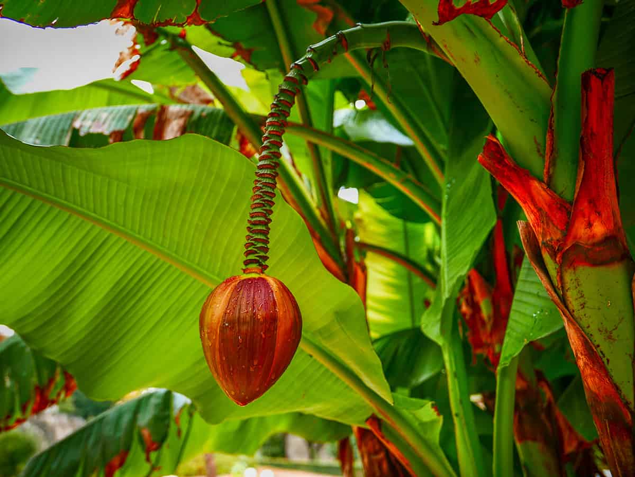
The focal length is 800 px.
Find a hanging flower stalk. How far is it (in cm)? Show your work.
Pixel: (260, 298)
Opposite edges: (225, 390), (345, 31)
Apparent size = √((345 − 225)² + (390 − 31)²) = 379 px
Real size ≈ 56.2 cm
Distance = focal length × real size / apparent size = 800 × 56.2 / 379 = 118.6 cm
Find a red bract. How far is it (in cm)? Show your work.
Pixel: (248, 334)
Opposite edges: (240, 404), (257, 274)
Apparent size = √((257 − 240)² + (404 − 274)²) = 131 px
Real size ≈ 19.3 cm
Distance = focal length × real size / apparent size = 800 × 19.3 / 131 = 117.9 cm
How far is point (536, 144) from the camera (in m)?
1.432
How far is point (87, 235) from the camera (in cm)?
165.4
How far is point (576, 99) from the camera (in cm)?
140.4
